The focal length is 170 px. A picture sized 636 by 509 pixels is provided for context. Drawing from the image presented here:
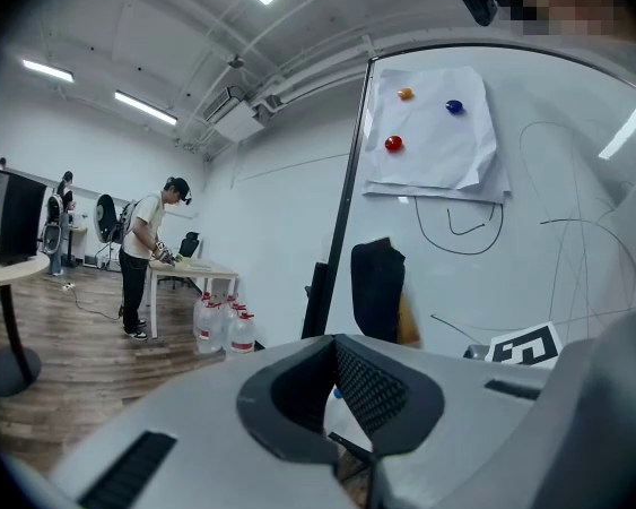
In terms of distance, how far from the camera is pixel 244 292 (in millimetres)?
1966

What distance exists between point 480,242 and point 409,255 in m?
0.096

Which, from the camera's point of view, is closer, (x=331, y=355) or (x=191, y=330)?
(x=331, y=355)

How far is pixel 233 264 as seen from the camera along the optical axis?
221.2 centimetres

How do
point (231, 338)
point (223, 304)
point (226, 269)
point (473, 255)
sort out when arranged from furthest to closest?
point (226, 269)
point (223, 304)
point (231, 338)
point (473, 255)

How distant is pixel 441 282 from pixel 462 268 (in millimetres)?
33

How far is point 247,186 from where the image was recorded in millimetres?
2305

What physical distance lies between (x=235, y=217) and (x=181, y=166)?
2564mm

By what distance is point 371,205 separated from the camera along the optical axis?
10.11 inches

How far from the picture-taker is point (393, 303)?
174 millimetres

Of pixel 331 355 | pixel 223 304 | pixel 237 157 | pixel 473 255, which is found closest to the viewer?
pixel 331 355

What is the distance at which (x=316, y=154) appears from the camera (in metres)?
1.595

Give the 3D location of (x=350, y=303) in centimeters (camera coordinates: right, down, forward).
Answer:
(5.0, 7.7, 25.5)

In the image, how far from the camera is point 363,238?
258 mm

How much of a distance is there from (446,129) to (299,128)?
2.186 meters

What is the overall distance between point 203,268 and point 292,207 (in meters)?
1.385

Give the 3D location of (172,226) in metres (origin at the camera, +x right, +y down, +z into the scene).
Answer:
(-3.345, -0.617, 3.251)

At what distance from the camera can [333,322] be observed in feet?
0.878

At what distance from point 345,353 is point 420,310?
160mm

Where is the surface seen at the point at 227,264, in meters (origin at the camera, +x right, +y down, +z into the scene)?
(-1.300, 0.140, 2.312)

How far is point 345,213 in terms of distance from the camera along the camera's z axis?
282mm

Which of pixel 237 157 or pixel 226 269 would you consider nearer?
pixel 226 269

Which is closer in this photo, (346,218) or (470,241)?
(470,241)
